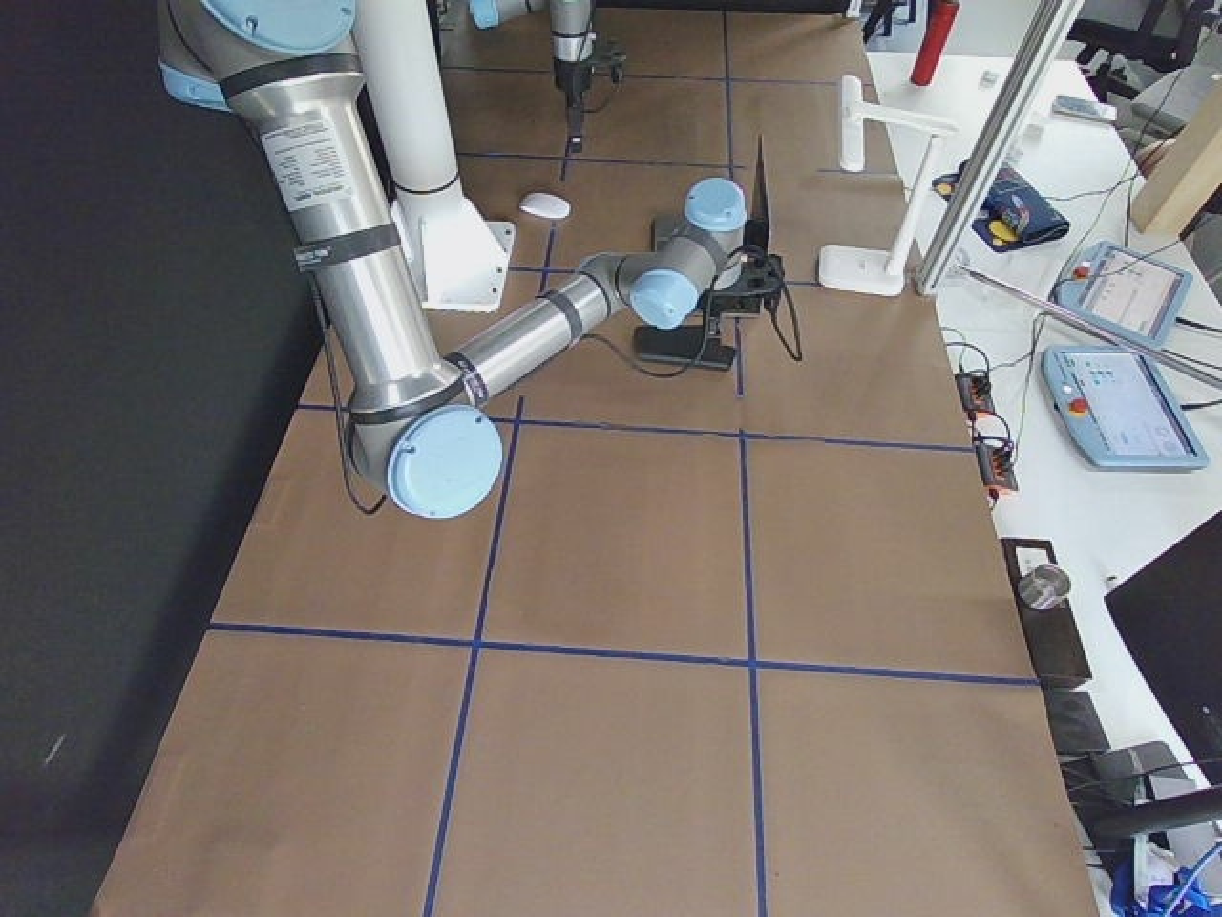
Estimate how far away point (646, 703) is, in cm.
97.8
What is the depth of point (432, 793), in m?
0.913
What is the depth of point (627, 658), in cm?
101.1
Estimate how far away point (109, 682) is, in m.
0.979
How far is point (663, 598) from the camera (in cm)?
106.4
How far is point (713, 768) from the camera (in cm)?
93.0
